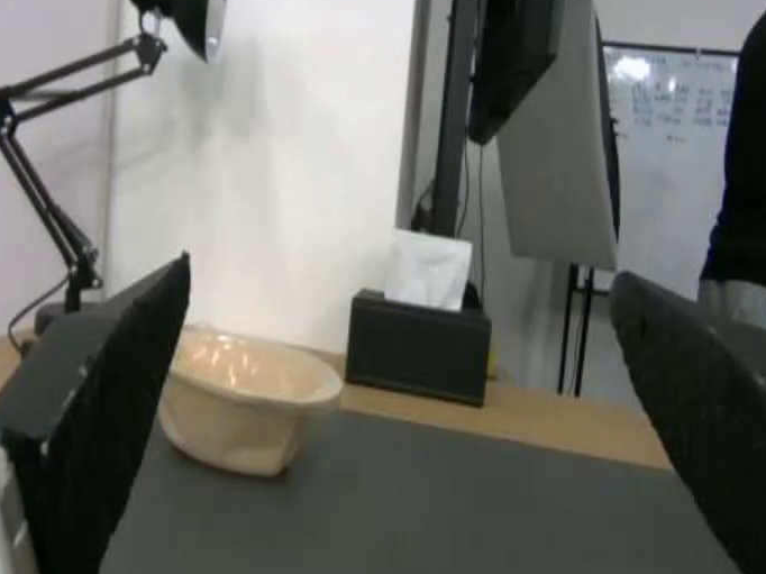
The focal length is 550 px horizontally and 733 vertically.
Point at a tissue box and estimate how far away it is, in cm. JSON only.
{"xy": [408, 348], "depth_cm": 77.9}
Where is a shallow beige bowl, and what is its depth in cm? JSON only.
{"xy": [243, 399], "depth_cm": 43.4}
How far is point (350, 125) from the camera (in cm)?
94.5
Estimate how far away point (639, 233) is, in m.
2.69
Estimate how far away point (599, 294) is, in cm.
287.3
